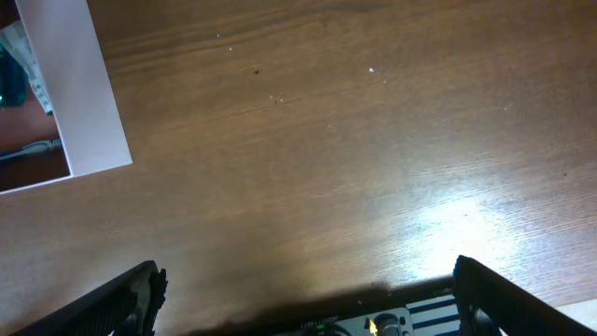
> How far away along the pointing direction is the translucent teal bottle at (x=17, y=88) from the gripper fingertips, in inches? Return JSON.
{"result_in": 9.6}
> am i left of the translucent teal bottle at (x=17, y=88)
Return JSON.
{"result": false}
